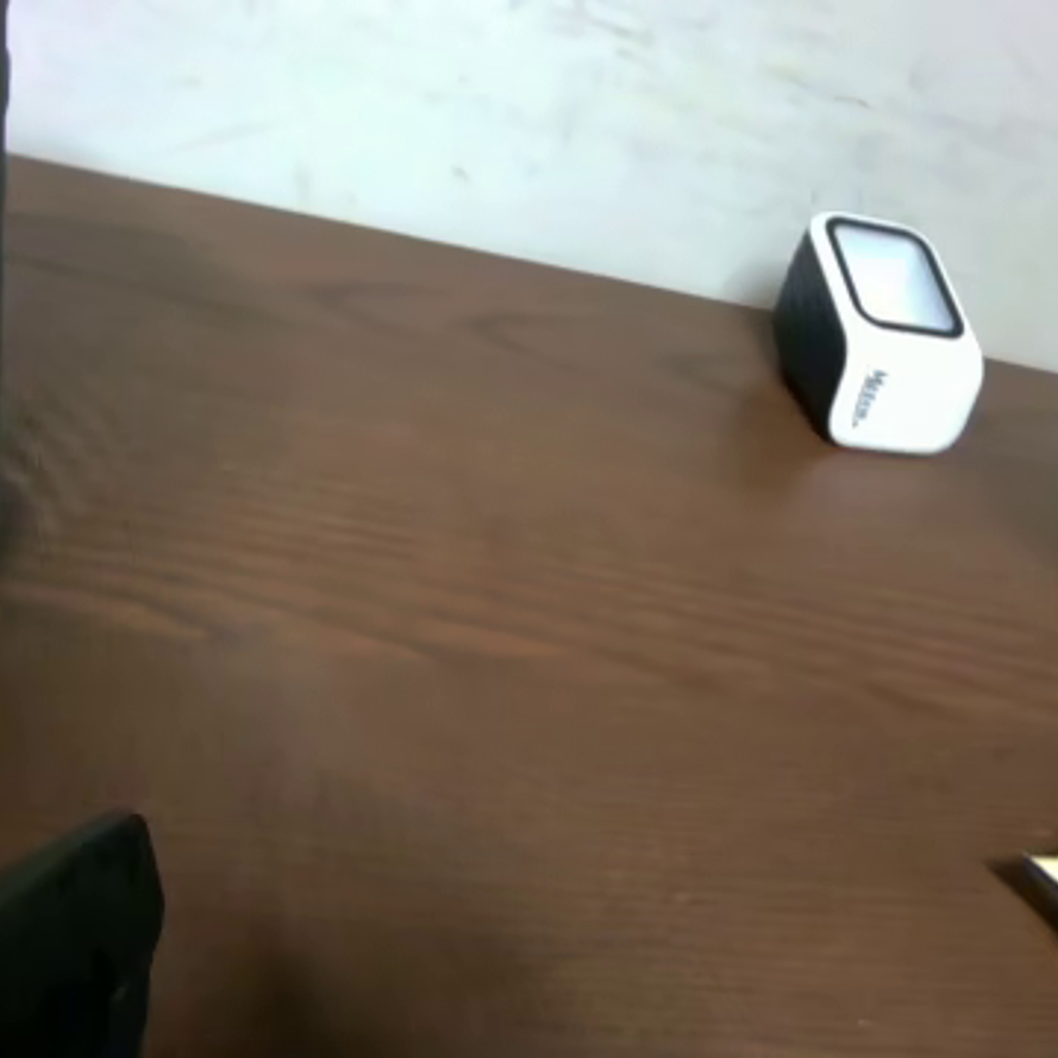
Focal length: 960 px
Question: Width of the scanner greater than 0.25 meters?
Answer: nope

